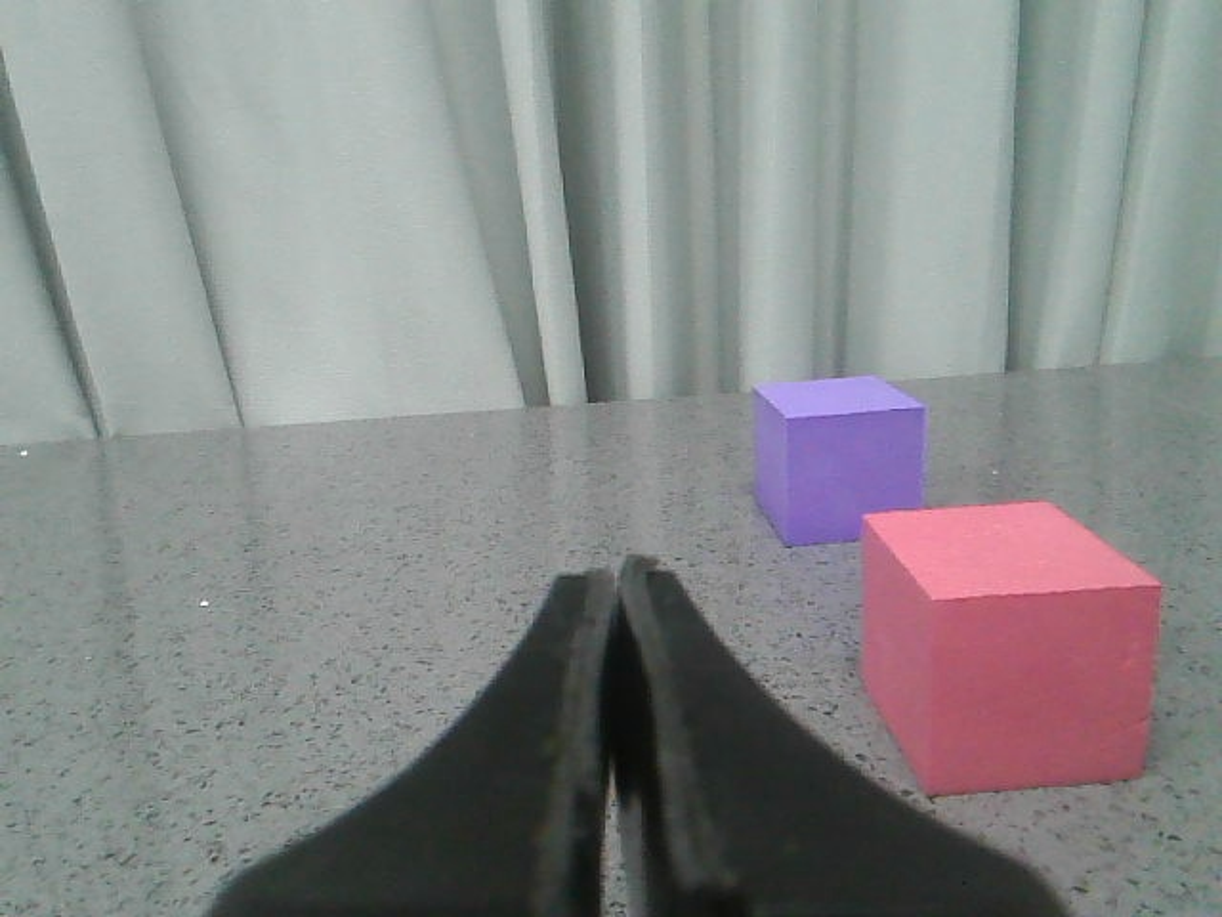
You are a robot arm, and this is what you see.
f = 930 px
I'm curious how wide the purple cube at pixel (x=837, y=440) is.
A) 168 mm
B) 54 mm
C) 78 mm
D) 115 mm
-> C)
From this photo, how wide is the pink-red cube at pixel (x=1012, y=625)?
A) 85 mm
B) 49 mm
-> A)
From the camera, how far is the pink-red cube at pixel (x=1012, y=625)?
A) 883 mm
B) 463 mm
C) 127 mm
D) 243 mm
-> D)
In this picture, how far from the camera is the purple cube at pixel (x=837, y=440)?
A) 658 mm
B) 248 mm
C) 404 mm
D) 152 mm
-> C)
